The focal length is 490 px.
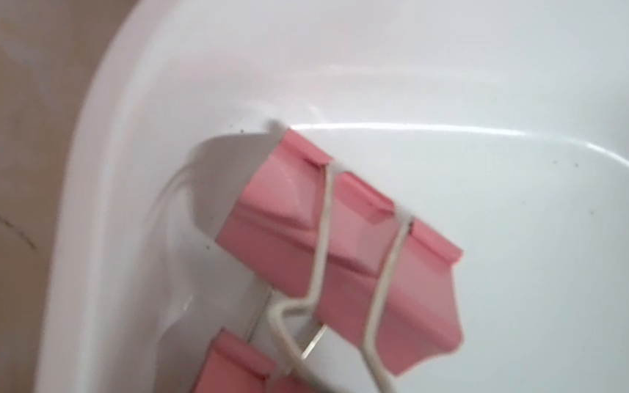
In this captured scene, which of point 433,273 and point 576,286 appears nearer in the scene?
point 433,273

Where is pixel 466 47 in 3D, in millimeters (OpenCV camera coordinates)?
(34, -34, 125)

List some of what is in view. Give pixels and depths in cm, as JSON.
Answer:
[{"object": "white plastic storage box", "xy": [566, 23], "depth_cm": 12.7}]

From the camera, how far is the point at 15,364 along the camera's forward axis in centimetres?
9.4

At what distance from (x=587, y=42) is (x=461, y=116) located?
0.03 meters

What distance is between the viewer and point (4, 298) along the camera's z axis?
0.09 m

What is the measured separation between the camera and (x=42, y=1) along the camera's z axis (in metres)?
0.11

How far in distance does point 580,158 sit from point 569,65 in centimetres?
2.8

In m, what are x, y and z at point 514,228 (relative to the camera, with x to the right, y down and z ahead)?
(0.049, 0.007, 0.142)

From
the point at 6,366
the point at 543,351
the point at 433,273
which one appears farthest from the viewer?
the point at 543,351

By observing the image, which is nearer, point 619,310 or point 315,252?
point 315,252

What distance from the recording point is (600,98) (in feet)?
0.47

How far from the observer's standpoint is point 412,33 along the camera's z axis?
0.12 meters

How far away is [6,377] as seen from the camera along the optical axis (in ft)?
0.30

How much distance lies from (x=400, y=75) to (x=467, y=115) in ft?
0.08

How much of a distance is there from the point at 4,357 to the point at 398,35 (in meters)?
0.11

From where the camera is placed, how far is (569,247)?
149 millimetres

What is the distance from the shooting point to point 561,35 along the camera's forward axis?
0.424ft
